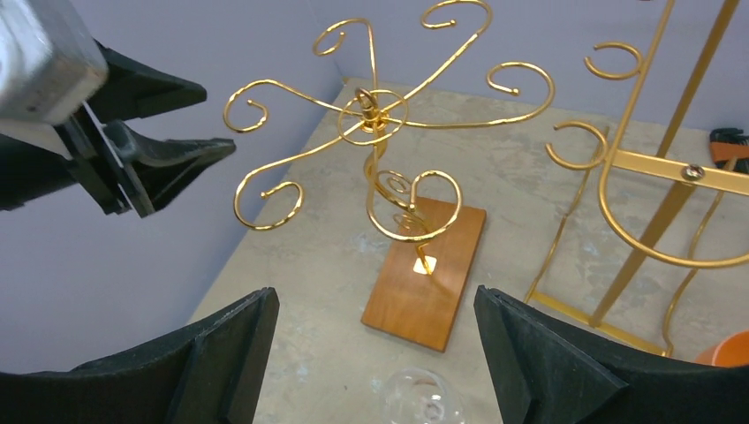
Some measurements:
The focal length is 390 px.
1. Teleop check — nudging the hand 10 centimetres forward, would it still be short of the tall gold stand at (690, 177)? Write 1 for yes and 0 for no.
0
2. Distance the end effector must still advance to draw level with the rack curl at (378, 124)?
Approximately 0.173 metres.
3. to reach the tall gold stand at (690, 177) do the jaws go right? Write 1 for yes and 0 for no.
1
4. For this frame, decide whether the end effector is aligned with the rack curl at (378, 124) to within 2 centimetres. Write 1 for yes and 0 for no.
0
